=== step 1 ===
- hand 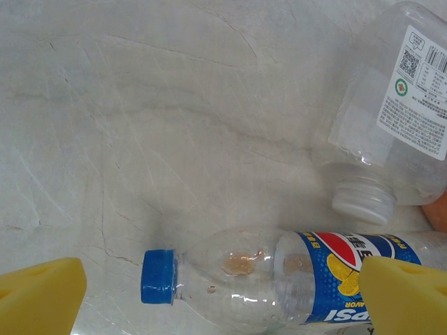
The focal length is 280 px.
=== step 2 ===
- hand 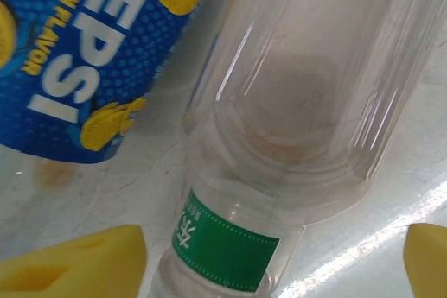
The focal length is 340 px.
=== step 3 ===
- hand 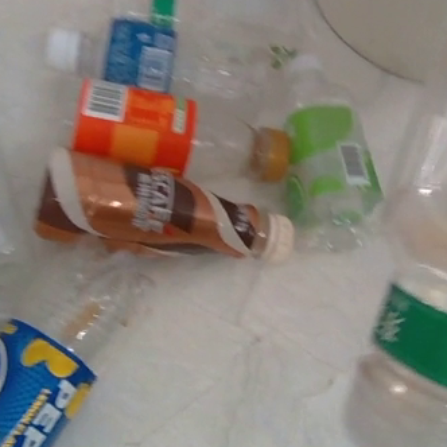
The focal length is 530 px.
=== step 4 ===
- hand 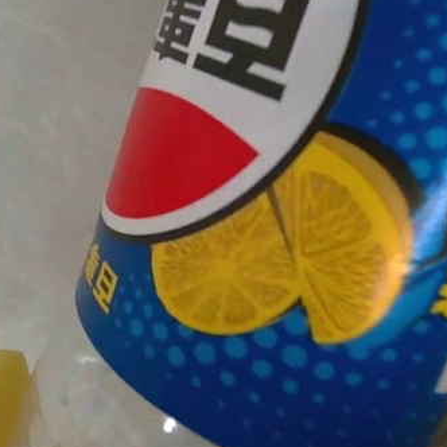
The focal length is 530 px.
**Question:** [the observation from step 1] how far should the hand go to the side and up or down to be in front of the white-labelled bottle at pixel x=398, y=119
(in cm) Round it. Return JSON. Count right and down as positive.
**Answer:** {"right_cm": 12, "down_cm": -2}

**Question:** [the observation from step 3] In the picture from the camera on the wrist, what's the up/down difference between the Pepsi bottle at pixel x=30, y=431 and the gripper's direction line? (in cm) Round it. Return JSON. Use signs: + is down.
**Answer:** {"down_cm": 14}

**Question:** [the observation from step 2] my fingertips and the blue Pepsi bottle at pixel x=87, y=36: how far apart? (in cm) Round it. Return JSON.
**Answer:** {"value_cm": 7}

